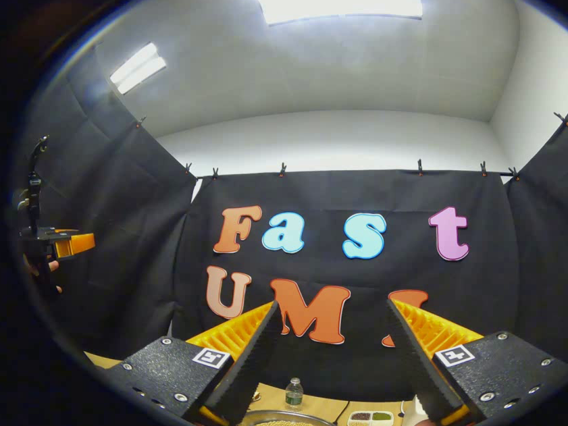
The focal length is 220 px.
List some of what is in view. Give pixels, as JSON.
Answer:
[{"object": "table", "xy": [321, 406]}, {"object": "bottle", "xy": [293, 393]}]

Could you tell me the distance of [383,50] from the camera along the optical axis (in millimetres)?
1274

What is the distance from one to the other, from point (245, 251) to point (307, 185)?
48.0cm

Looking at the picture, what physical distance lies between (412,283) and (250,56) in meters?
2.503

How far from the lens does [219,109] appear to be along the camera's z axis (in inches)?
100.33

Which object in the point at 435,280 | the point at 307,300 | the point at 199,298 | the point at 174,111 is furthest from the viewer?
the point at 174,111

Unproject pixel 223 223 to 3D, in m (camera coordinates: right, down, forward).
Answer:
(-0.340, 0.064, 1.166)

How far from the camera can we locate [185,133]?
3059mm

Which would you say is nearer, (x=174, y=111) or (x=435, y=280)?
(x=435, y=280)

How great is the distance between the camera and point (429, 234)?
0.707 meters

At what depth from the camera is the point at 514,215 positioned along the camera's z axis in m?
0.516

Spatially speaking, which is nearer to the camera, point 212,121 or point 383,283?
point 383,283

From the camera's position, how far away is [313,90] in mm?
2011

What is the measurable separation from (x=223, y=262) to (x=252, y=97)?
221.9 centimetres

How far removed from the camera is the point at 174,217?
3.974 ft

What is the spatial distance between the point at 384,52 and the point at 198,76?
6.784ft

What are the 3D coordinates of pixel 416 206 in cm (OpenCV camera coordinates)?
(54.9, -2.7, 78.2)

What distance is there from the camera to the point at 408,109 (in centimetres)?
187.9
